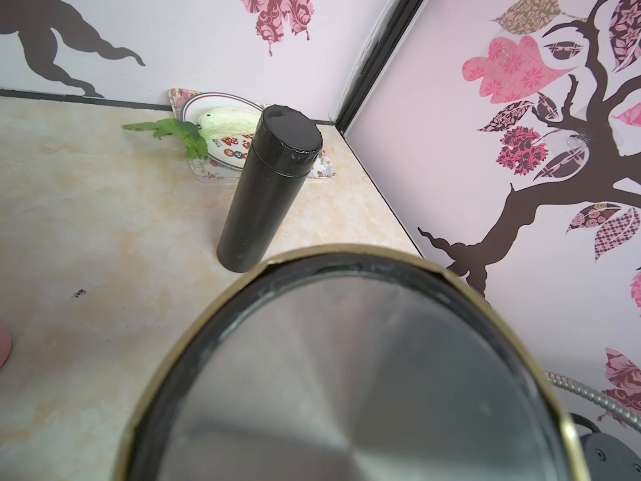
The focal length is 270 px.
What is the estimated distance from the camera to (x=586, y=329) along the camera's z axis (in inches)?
18.58

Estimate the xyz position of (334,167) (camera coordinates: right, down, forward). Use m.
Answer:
(0.036, -0.168, 0.653)

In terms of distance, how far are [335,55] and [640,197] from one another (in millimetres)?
646

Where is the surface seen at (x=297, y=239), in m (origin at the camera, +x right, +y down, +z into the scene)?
(-0.038, -0.002, 0.486)

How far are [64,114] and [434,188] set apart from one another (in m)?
0.696

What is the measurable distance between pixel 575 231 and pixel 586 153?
0.428ft

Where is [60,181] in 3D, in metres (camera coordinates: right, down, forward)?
(-0.320, -0.069, 0.357)

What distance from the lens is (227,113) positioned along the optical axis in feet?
1.575

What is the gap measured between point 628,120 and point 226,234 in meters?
0.625

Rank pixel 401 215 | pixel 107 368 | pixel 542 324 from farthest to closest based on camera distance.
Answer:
pixel 401 215
pixel 542 324
pixel 107 368

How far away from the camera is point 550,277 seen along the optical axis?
0.499 m

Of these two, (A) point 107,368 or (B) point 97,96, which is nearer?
(A) point 107,368

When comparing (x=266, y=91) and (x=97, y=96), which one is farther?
(x=266, y=91)

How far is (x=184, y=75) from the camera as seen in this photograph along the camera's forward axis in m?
0.512

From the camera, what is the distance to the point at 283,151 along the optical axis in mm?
242

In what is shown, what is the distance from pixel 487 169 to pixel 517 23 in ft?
0.821

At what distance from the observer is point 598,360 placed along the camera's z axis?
46.7 cm

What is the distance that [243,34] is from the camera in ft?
1.667

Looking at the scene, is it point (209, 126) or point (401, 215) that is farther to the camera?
point (401, 215)

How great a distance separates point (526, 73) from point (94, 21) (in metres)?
0.709

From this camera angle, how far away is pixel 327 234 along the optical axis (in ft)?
1.733

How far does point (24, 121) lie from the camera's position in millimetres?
375

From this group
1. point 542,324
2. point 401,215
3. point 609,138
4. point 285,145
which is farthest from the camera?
point 401,215
